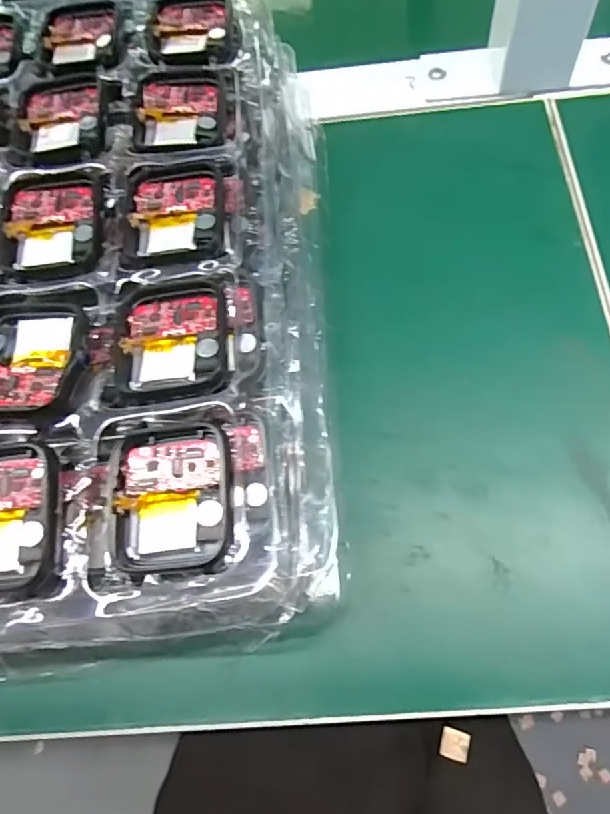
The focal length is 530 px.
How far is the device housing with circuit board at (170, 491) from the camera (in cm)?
16.1
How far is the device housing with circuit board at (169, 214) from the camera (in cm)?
20.2
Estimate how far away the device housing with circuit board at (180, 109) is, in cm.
22.3
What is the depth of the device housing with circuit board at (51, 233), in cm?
20.3
